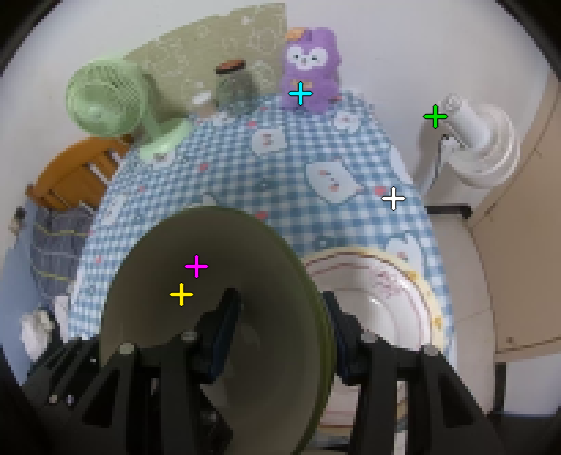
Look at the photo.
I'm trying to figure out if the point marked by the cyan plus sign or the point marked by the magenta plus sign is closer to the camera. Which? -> point marked by the magenta plus sign
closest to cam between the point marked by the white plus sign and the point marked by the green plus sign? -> point marked by the white plus sign
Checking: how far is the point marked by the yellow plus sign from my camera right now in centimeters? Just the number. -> 12.0
